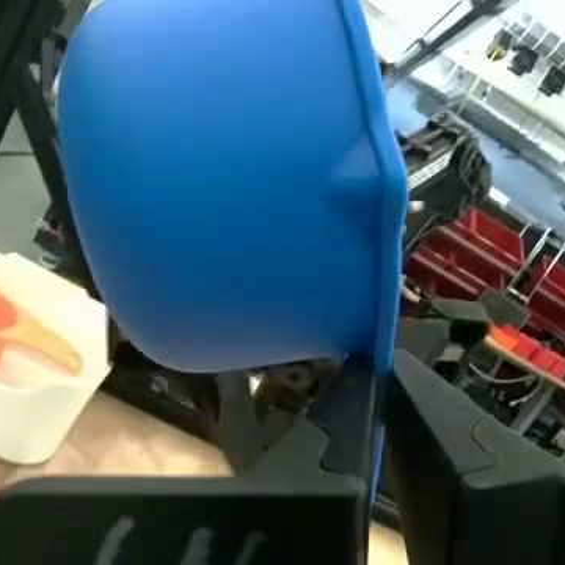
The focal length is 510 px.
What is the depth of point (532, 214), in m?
4.345
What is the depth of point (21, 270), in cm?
43.5
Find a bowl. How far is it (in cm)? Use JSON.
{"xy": [233, 189], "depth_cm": 8.6}
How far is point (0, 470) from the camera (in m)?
0.341
